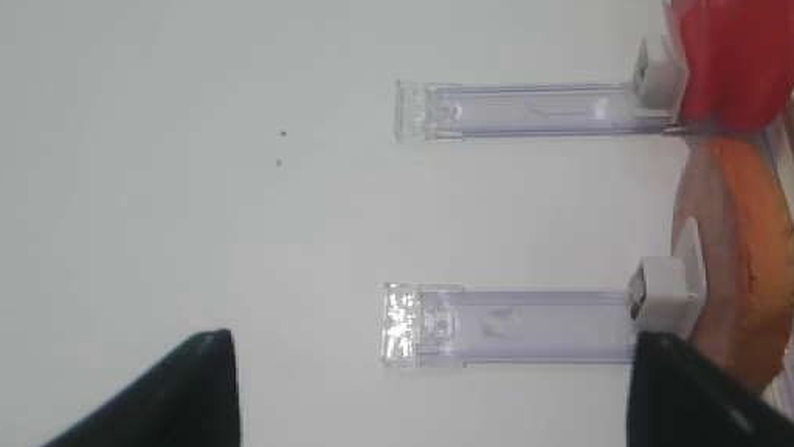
The gap from the gripper tips to the tomato slices at (742,41) is around 279 millimetres.
